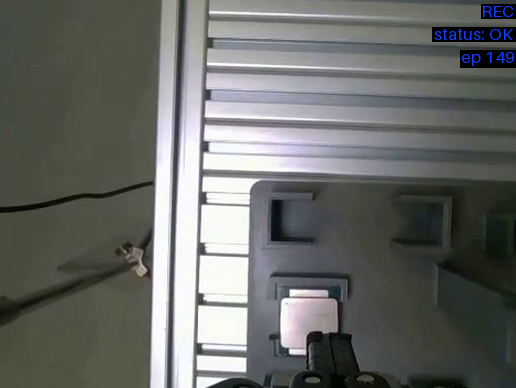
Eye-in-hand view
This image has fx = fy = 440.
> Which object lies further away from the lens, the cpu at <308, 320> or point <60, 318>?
point <60, 318>
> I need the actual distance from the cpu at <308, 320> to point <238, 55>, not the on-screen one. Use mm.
207 millimeters
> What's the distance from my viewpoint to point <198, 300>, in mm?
344 millimeters
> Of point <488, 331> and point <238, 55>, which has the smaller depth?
point <488, 331>
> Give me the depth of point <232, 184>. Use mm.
341 millimeters
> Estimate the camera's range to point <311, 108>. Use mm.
336 millimeters
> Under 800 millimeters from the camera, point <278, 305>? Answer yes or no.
yes
